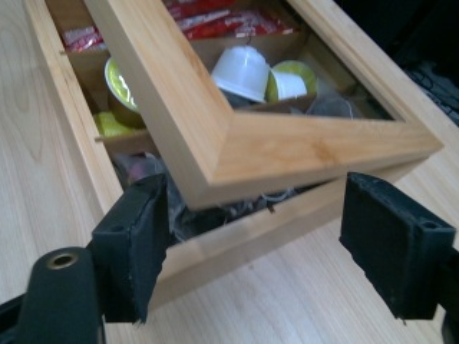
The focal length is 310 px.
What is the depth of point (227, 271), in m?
0.21
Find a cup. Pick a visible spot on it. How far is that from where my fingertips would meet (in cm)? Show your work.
Where the fingertips would meet: pixel (253, 190), depth: about 11.2 cm
Cup: pixel (241, 70), depth: about 22.9 cm
Ahead = object depth - fingertip depth = 22.9 - 11.2 = 11.7 cm
Right of the fingertips: about 0.1 cm
Down from the fingertips: about -8.1 cm
Distance = sqrt(ahead^2 + right^2 + down^2) = sqrt(11.7^2 + 0.1^2 + (-8.1)^2) = 14.2 cm
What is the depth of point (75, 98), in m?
0.17
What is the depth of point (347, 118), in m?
0.23
